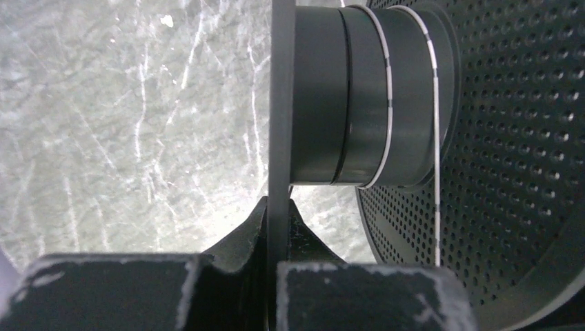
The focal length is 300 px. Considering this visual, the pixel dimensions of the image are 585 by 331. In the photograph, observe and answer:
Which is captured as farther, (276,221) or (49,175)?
(49,175)

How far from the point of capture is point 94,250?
392 millimetres

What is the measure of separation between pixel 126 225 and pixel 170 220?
2.25 inches

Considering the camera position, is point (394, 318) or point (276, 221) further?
point (276, 221)

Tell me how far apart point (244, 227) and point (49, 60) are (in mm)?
358

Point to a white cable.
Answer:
(388,89)

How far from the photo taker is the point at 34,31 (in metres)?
0.312

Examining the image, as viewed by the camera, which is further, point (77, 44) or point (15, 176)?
point (15, 176)

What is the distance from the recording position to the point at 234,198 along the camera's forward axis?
37.4 centimetres

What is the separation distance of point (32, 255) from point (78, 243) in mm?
67

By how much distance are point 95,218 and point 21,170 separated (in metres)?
0.101

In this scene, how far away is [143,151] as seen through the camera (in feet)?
1.158

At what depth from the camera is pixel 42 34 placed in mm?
313

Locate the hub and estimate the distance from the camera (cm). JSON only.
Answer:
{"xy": [323, 97], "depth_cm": 10.6}

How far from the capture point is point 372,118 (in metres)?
0.111

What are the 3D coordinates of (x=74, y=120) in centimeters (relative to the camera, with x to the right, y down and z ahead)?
(-25.1, -5.4, 34.0)

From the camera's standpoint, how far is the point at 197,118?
343 mm

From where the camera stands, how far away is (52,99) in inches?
13.11

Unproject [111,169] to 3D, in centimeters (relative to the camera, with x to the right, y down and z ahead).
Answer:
(-21.9, 0.2, 35.9)
